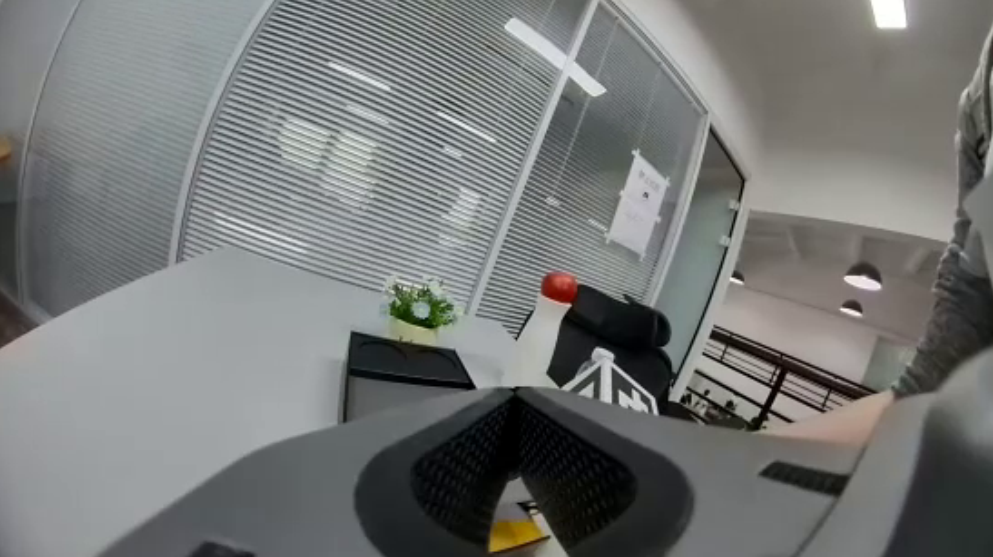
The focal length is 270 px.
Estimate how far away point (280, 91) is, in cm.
65.3
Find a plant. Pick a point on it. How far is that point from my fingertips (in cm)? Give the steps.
Where the fingertips would meet: at (534, 373), depth ≈ 11.0 cm
Plant: at (425, 305), depth ≈ 55.6 cm
Ahead = object depth - fingertip depth = 55.6 - 11.0 = 44.6 cm
Right of the fingertips ≈ -19.9 cm
Down from the fingertips ≈ 7.0 cm
Distance = sqrt(ahead^2 + right^2 + down^2) = sqrt(44.6^2 + (-19.9)^2 + 7.0^2) = 49.3 cm
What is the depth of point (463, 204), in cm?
100.0
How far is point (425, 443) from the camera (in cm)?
6.3
